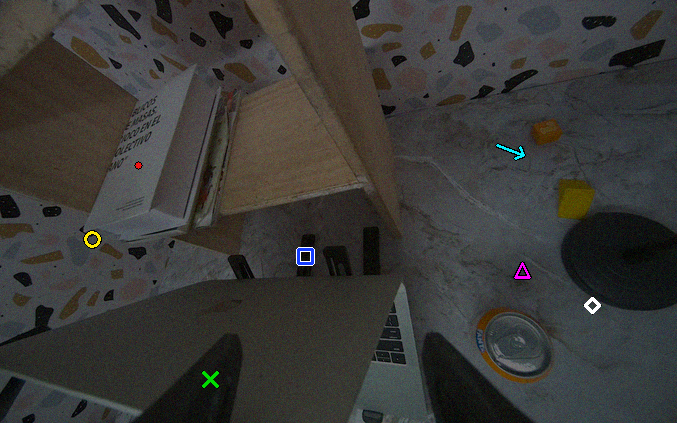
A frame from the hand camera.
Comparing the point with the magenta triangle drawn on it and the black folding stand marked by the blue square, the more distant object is the black folding stand marked by the blue square.
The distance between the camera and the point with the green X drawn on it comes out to 7.2 centimeters.
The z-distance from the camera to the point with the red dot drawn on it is 31.4 centimeters.
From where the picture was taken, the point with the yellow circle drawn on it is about 57.7 centimeters away.
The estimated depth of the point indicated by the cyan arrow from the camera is 39.6 centimeters.
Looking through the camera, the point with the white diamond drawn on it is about 30.3 centimeters away.
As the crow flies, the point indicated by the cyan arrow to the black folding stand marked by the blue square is 42.2 centimeters.
